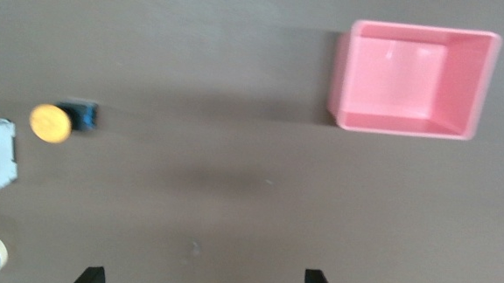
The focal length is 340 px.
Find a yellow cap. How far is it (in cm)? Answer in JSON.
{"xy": [50, 122], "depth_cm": 34.3}
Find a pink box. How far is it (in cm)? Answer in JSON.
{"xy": [412, 79], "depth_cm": 41.1}
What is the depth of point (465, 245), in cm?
47.7
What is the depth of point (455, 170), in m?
0.447
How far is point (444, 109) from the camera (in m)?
0.398
